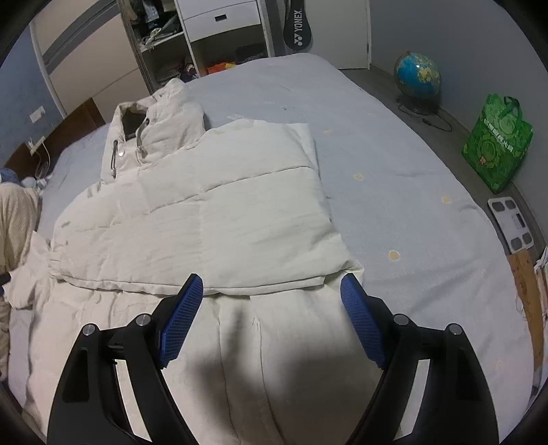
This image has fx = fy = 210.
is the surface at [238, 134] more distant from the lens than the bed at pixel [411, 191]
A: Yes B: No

A: Yes

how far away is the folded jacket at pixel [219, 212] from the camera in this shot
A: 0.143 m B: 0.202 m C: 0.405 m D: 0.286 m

B: 0.202 m

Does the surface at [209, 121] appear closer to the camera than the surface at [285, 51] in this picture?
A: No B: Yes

B: Yes

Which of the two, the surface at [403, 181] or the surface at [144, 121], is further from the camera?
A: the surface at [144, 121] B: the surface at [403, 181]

A: the surface at [144, 121]

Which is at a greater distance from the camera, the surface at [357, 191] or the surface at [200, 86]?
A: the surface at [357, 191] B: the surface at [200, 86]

B: the surface at [200, 86]

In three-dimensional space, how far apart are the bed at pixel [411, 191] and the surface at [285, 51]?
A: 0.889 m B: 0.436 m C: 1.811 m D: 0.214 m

C: 1.811 m

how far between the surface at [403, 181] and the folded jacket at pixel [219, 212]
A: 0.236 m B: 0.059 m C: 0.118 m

A: 0.236 m

